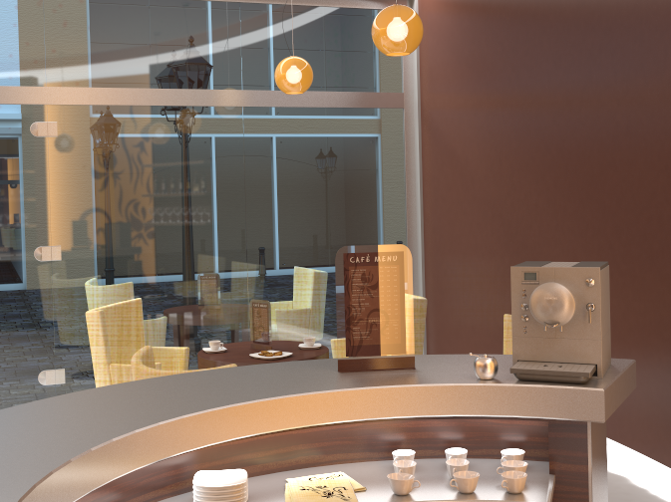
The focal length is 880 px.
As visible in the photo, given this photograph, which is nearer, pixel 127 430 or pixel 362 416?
pixel 127 430

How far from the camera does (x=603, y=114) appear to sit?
18.5 feet

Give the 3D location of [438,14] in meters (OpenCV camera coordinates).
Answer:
(0.90, -2.08, 7.73)

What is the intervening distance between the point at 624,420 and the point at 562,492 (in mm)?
3086

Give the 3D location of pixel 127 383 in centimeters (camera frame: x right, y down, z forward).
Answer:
(-66, 42, 280)

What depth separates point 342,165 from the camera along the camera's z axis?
795 centimetres

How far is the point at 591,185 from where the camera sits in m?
5.81

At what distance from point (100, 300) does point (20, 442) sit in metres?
5.21

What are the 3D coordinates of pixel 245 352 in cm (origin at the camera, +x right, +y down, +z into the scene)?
(-59, 67, 585)

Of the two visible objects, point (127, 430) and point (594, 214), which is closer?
point (127, 430)

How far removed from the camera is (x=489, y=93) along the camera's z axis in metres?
7.03

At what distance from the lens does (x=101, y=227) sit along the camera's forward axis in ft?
23.5

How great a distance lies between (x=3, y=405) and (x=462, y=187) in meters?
4.13

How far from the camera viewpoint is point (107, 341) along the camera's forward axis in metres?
5.53

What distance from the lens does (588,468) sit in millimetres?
2700

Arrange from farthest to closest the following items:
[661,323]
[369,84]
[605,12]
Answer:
1. [369,84]
2. [605,12]
3. [661,323]

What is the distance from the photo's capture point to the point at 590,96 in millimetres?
5771

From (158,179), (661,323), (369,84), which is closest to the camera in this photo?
(661,323)

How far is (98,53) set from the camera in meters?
7.09

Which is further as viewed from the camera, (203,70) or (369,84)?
(369,84)

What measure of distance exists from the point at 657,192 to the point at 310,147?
3444mm

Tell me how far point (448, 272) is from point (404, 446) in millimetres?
4977

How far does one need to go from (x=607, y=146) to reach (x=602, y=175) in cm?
19
